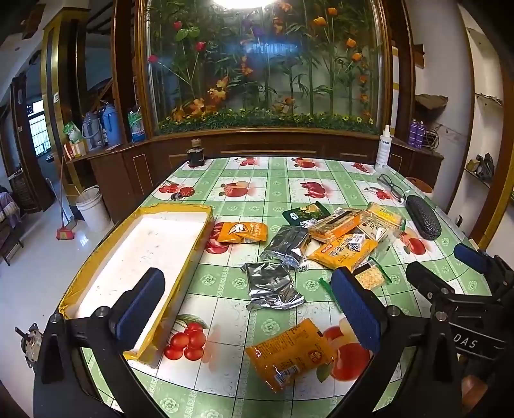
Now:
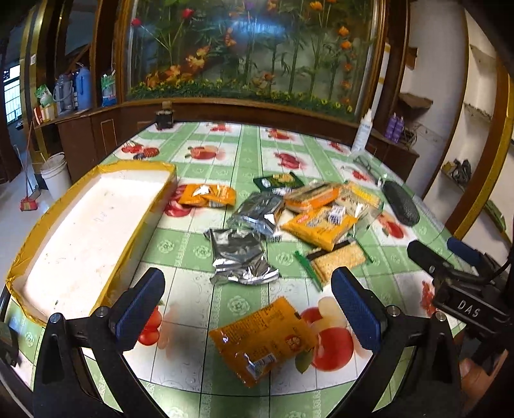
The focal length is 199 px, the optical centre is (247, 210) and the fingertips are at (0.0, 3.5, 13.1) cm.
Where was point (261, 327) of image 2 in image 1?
[288, 344]
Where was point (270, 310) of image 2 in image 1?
[296, 330]
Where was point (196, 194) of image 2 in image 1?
[232, 232]
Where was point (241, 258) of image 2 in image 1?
[272, 288]
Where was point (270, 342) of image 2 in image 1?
[295, 356]
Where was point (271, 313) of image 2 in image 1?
[297, 332]
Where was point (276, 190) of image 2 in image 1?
[303, 222]
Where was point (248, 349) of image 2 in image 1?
[276, 362]
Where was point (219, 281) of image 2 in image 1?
[254, 307]
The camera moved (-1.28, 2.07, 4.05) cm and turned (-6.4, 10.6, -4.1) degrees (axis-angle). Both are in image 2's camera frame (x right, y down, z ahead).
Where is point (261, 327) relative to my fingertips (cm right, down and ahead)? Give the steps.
In image 1: (288, 344)
Lens distortion: too large to triangulate
Estimated depth ≈ 16.5 cm
Right of the camera ≈ 1.3 cm
Down from the camera ≈ 11.1 cm
From the fingertips = (right, down, depth) - fingertips = (1.3, 11.1, 16.5) - (0.0, 3.5, 13.1) = (1.3, 7.6, 3.4) cm
If I closed now, would that point be between the fingertips? no
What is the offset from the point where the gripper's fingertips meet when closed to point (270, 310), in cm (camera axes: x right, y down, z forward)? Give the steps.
In image 1: (296, 330)
Lens distortion: too large to triangulate
Estimated depth ≈ 18.1 cm
Right of the camera ≈ 2.3 cm
Down from the camera ≈ 10.0 cm
From the fingertips = (right, down, depth) - fingertips = (2.3, 10.0, 18.1) - (0.0, 3.5, 13.1) = (2.3, 6.5, 5.0) cm
If I closed now, would that point be between the fingertips? no
